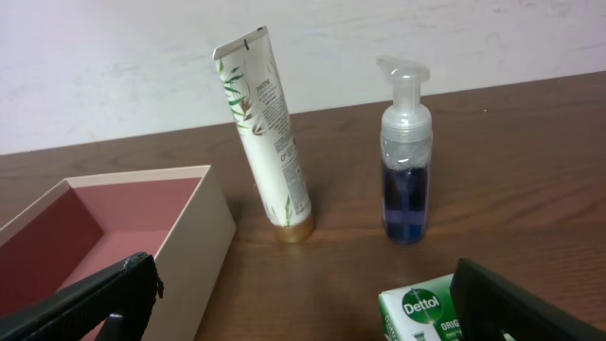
<question>If this image were rotated 180 degrees, which side of the tube would the gripper be on, right or left?</question>
<answer>left</answer>
<question>From the camera's view, would pushing the tube on its right side make it slide toward the bottle at [407, 137]?</question>
<answer>no</answer>
<question>If the bottle at [407, 137] were pushed to the right in the image, would it end up nearer the photo's centre?</question>
<answer>no</answer>
<question>If this photo were flipped upside down, would the tube appear below the bottle at [407, 137]?</question>
<answer>yes</answer>
<question>With pixel rows counted downward from the top edge, which has the smaller row number, the bottle at [407, 137] or the tube?</question>
<answer>the tube</answer>
